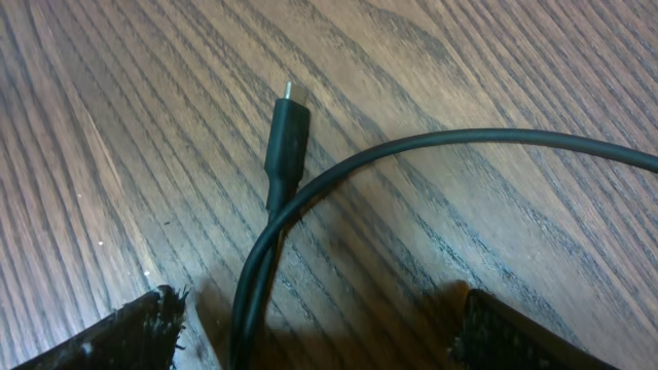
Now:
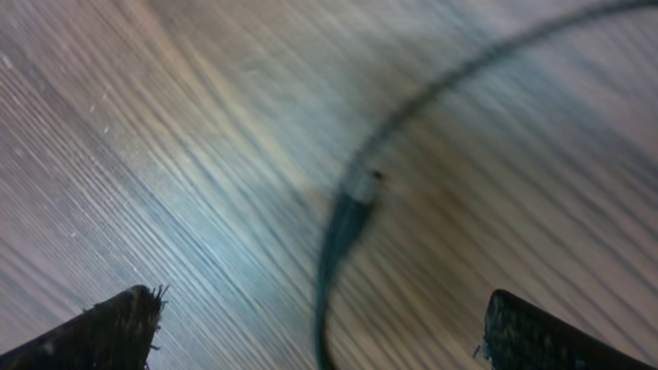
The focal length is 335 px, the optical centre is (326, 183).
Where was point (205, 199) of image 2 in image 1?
out of view
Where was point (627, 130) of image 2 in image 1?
out of view
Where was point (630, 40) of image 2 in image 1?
out of view
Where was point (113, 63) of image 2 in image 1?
out of view
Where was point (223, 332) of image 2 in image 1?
out of view
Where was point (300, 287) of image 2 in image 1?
out of view
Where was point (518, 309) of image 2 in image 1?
on the gripper
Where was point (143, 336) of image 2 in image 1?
on the gripper
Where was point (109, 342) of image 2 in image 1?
on the gripper
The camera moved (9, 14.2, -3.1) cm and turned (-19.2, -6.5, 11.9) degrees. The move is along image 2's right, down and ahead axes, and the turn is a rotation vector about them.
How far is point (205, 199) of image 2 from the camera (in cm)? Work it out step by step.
In image 1: out of view, so can't triangulate
Depth ≈ 17.1 cm
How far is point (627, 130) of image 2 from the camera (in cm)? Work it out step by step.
In image 1: out of view, so can't triangulate
Depth ≈ 13.0 cm
